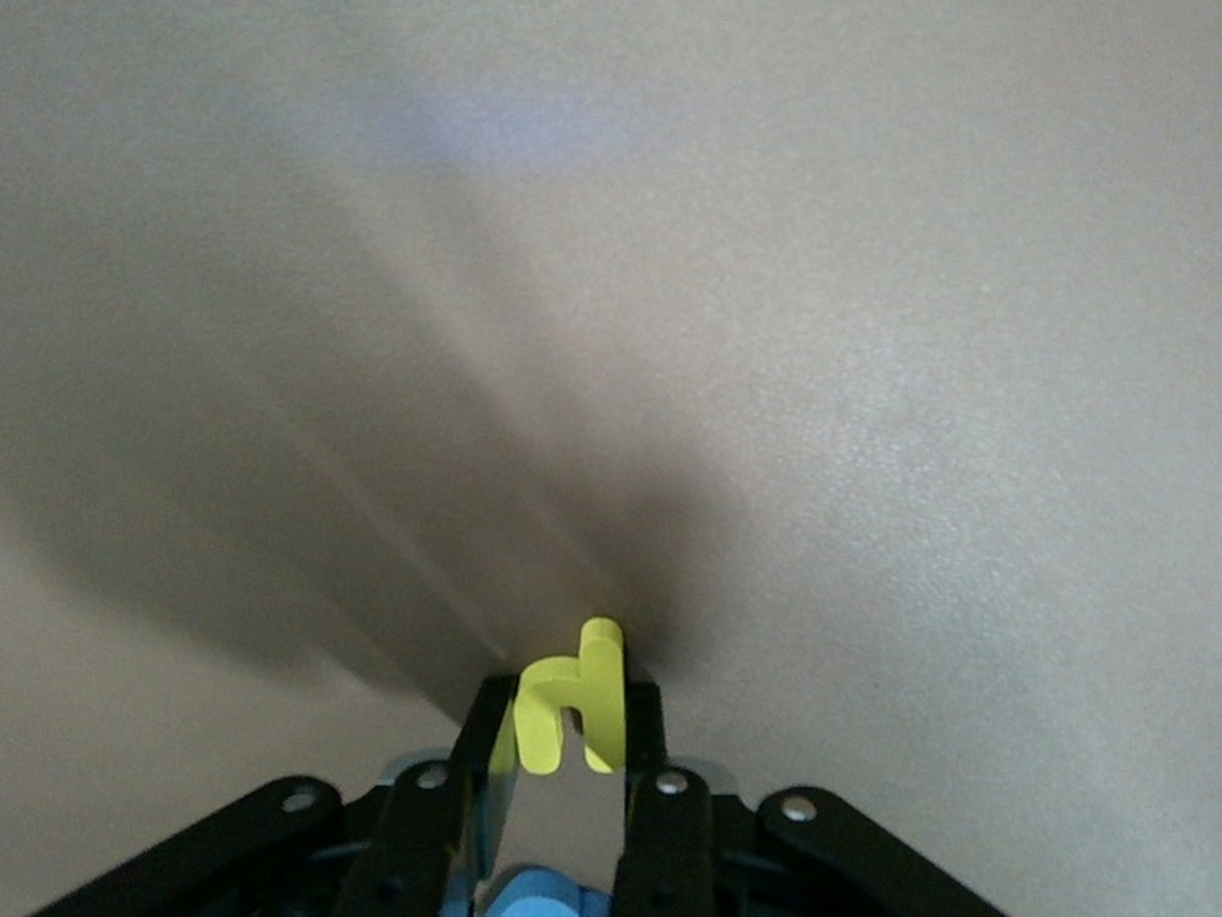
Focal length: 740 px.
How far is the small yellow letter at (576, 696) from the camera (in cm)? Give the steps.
Real size ≈ 2.2 cm
Opposite edges: (513, 698), (624, 695)
Size in pixels = √((624 - 513)² + (698 - 695)²) = 111 px
Depth = focal length × real size / size in pixels = 740 × 2.2 / 111 = 14.7 cm
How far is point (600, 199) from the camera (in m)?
0.121
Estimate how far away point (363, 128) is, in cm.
11.7
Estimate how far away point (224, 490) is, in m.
0.139
